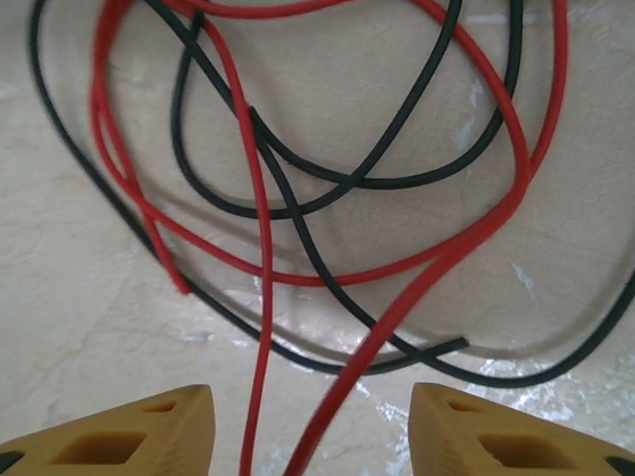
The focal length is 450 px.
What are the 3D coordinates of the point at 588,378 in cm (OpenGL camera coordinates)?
(7.9, -4.1, -13.1)

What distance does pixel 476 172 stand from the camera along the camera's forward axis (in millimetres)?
128

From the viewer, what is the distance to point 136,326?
0.161 metres

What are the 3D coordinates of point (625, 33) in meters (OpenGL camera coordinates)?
(0.078, 0.052, -0.115)

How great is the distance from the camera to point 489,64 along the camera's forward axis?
120 millimetres

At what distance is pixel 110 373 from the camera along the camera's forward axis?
0.167 metres

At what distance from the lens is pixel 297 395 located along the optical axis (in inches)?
5.97

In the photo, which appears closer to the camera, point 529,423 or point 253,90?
point 529,423

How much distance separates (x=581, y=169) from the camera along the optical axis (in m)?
0.122

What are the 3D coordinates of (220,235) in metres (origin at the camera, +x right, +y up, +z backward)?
(-0.032, 0.001, -0.148)

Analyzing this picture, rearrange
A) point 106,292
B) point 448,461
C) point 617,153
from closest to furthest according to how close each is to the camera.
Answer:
point 448,461, point 617,153, point 106,292

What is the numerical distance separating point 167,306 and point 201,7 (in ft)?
0.319

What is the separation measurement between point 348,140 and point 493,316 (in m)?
0.068

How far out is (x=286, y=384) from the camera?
152 millimetres

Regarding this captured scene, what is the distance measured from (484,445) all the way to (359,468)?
9.5cm

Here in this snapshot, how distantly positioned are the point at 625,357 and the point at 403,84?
0.100 m

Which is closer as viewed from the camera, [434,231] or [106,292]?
[434,231]

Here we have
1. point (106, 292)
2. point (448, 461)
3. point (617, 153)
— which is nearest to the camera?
point (448, 461)

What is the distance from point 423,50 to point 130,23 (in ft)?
0.305

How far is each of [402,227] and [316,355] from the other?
0.167 ft

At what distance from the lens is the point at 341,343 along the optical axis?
145 mm

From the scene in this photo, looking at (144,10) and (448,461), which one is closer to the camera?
(448,461)

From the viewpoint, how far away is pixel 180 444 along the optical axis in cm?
7.3
